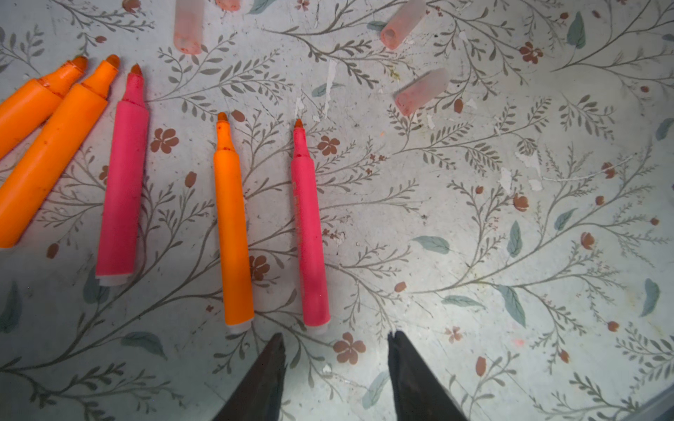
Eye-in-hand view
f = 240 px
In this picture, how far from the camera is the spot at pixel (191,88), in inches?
6.1 inches.
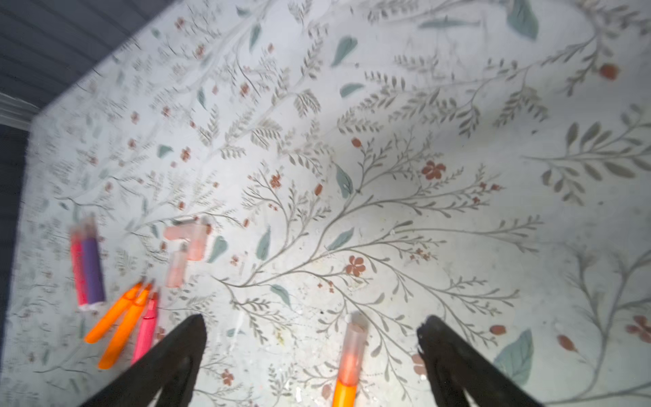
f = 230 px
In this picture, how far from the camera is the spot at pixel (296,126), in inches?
8.8 inches.
